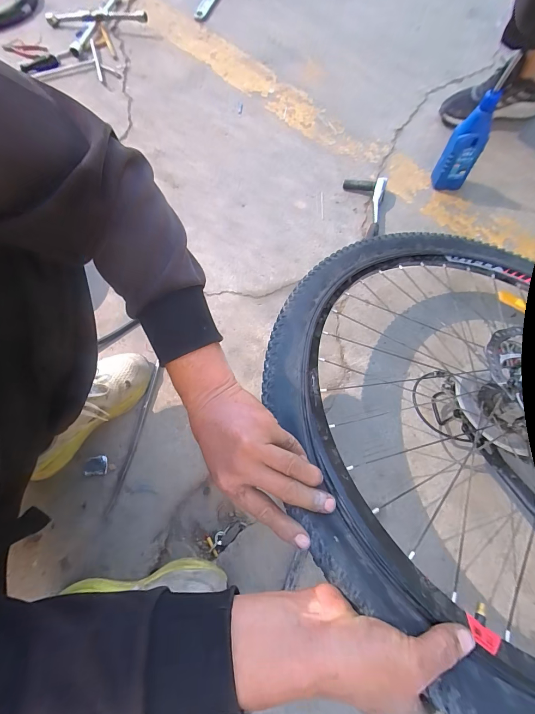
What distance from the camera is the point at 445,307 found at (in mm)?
650

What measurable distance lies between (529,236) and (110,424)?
96.2cm

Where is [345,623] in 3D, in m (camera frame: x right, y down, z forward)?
(0.055, 0.189, 0.221)

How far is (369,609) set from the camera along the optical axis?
242 mm

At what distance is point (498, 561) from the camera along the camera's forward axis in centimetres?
48.3

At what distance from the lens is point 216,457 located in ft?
0.91

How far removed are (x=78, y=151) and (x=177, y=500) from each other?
1.650ft

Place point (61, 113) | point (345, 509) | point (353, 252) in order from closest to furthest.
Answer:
point (61, 113) → point (345, 509) → point (353, 252)

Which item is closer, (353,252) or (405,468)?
(353,252)

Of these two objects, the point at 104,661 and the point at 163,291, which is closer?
the point at 104,661

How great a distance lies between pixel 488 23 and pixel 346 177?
876mm

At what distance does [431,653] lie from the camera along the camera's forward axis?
0.22 m

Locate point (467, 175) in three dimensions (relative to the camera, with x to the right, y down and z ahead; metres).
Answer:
(0.474, -0.429, 0.738)

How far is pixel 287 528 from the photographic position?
0.27 metres

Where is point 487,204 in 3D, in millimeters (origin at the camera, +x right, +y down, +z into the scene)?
(515, -357, 728)

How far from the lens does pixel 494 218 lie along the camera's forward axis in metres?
0.72

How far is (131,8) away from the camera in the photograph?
89.2cm

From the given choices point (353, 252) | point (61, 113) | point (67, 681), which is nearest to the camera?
point (67, 681)

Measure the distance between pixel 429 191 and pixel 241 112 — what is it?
1.789 feet

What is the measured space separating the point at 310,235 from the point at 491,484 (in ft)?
1.97

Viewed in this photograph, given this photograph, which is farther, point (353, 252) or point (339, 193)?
point (339, 193)

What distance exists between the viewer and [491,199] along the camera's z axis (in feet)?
2.40

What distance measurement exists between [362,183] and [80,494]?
890mm
